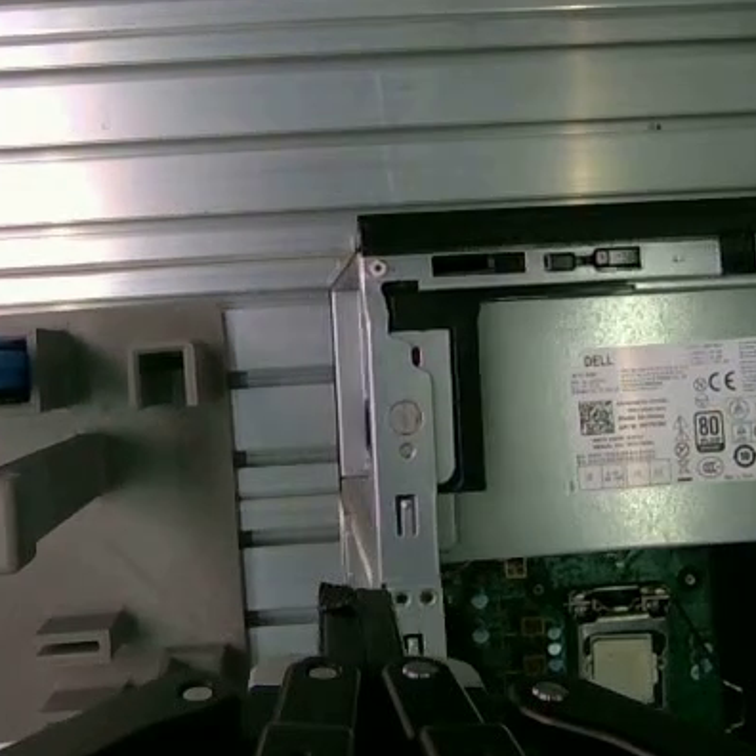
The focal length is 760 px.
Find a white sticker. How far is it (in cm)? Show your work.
Pixel: (713, 409)
Edge pixels: (690, 344), (699, 479)
Apparent span = √((699 − 690)² + (479 − 344)²) = 135 px
Real span ≈ 4.0 cm
Depth = focal length × real span ÷ apparent span = 760 × 4.0 ÷ 135 = 22.5 cm
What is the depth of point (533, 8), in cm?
39.0
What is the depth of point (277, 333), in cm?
38.0
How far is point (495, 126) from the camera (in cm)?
38.7
